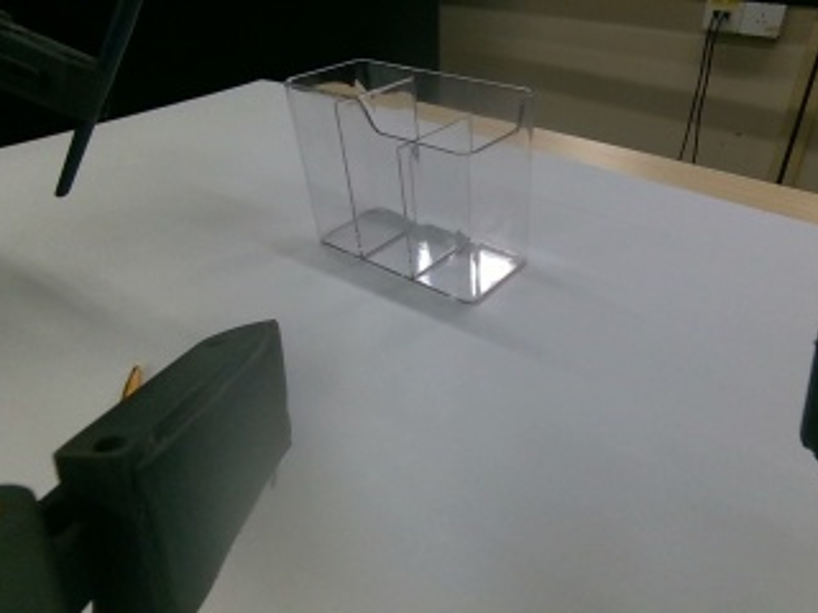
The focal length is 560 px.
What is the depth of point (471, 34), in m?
1.671
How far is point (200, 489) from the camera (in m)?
0.066
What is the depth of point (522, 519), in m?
0.197
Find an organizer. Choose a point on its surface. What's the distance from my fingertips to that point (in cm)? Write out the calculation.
Where the fingertips would meet: pixel (536, 337), depth: about 11.2 cm
Organizer: pixel (423, 200), depth: about 27.7 cm
Ahead = object depth - fingertip depth = 27.7 - 11.2 = 16.5 cm
Right of the fingertips: about -4.3 cm
Down from the fingertips: about -5.9 cm
Straight-line distance = sqrt(ahead^2 + right^2 + down^2) = sqrt(16.5^2 + (-4.3)^2 + (-5.9)^2) = 18.0 cm
